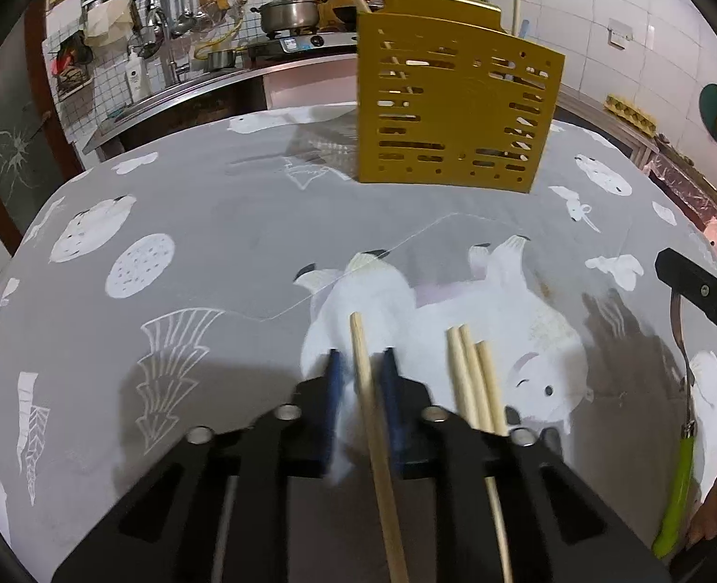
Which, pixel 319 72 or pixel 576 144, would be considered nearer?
pixel 576 144

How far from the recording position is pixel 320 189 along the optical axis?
20.3 centimetres

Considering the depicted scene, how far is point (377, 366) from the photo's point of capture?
0.122 m

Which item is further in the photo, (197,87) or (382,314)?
(197,87)

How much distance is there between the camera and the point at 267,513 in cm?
4.4

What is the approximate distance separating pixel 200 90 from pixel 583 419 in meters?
1.003

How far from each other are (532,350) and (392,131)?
0.164m

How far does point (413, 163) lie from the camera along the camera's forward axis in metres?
0.199

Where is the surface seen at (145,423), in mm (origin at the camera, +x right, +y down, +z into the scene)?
(-99, 62, 98)

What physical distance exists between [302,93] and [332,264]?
1020 millimetres

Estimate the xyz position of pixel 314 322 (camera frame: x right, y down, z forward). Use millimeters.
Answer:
(-21, 15, 136)

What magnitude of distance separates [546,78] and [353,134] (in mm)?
192

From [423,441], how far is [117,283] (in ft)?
0.670

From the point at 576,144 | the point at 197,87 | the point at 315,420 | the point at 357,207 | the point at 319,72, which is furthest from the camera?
the point at 319,72

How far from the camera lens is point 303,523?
3.18 inches

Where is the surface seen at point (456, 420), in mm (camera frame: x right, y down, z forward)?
(28, 38, 75)

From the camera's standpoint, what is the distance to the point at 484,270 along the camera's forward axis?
15.4 cm

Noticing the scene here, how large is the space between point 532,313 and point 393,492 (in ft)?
0.367

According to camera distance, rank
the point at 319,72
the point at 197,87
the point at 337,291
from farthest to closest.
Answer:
the point at 319,72 → the point at 197,87 → the point at 337,291

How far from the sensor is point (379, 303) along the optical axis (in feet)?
0.468

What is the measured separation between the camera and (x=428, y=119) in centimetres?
17.0

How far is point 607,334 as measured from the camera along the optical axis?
0.125 metres

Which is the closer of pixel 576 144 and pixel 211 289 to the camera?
pixel 211 289
